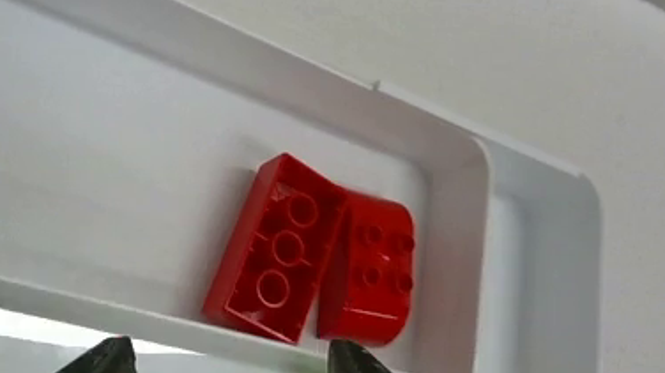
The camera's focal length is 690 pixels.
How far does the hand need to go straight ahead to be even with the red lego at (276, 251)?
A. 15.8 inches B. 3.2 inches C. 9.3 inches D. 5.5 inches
B.
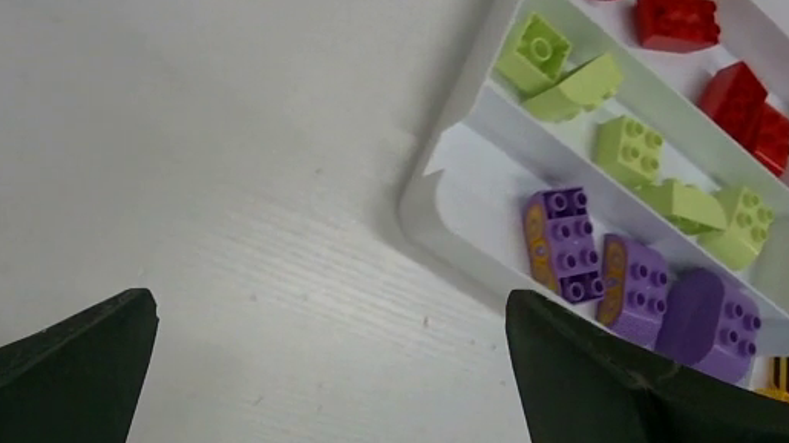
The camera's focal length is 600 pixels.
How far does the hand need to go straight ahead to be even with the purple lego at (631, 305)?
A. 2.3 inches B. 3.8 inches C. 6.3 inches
B.
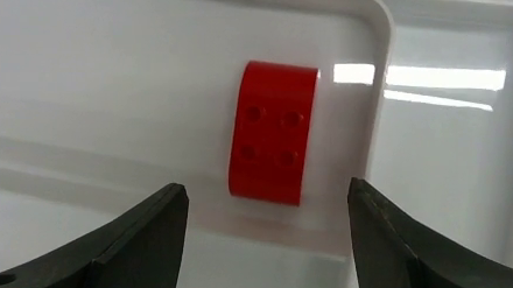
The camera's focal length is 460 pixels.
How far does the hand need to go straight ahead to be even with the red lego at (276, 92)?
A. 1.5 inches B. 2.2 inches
B.
